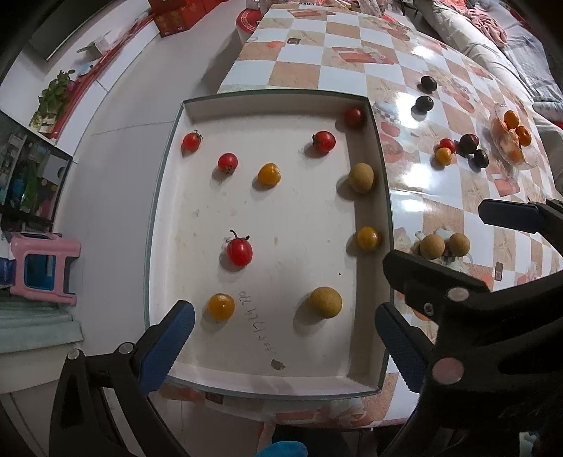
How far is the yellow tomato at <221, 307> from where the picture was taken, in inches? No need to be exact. Approx. 7 in
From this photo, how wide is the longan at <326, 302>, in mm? Approx. 25 mm
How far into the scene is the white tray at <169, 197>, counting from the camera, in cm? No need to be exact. Approx. 20 cm
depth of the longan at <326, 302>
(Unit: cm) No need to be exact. Approx. 16 cm
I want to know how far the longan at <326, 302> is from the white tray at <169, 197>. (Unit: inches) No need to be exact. Approx. 7 in
